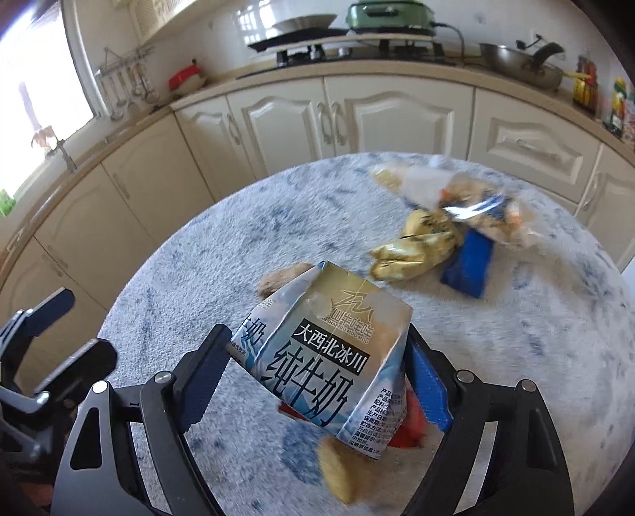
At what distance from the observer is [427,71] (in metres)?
0.401

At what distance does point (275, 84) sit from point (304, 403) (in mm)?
827

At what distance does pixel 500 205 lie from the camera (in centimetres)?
11.6

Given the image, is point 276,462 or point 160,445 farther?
point 276,462

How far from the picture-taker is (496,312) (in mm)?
124

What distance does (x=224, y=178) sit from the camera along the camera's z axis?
3.749 ft

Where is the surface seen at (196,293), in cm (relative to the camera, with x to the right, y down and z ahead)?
(-9.3, 2.6, 18.3)

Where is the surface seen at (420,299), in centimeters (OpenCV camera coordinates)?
(7.0, 2.4, 14.4)

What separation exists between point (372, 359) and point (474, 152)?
667mm

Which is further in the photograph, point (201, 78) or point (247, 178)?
point (201, 78)

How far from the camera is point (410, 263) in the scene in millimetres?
138

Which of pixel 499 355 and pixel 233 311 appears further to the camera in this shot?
pixel 233 311

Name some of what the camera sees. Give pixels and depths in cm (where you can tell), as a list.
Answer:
- round table [178,297]: 18.3 cm
- blue packet [468,266]: 13.5 cm
- red scrap [409,429]: 8.5 cm
- clear snack bag [456,198]
- gold wrapper [417,246]: 13.9 cm
- tilted blue-and-white milk carton [325,357]: 8.9 cm

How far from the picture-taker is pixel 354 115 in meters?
0.608

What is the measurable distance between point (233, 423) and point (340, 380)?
0.079 metres

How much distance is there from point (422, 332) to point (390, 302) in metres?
0.047

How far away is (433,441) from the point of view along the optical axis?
8.7cm

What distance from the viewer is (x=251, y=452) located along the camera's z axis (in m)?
0.101
